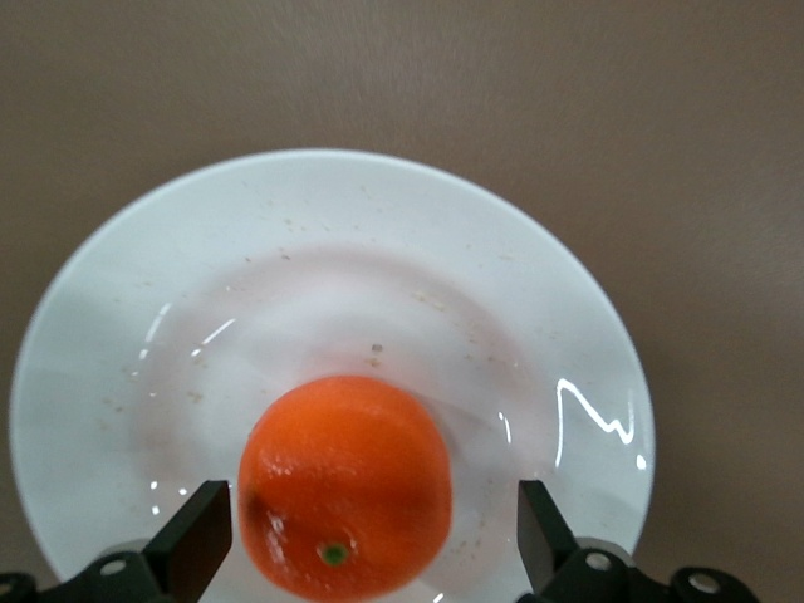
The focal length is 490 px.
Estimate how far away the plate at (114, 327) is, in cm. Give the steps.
Real size ≈ 21.8 cm
Opposite edges: (20, 351), (650, 398)
Size in pixels = √((650 - 20)² + (398 - 351)²) = 632 px
Depth = focal length × real size / size in pixels = 490 × 21.8 / 632 = 16.9 cm
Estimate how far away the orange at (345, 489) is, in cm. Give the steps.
Real size ≈ 7.0 cm
Opposite edges: (238, 489), (451, 489)
Size in pixels = 451 - 238 = 213 px
Depth = focal length × real size / size in pixels = 490 × 7.0 / 213 = 16.1 cm
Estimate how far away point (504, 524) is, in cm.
20.6
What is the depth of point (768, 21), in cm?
16.6
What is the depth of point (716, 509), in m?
0.21
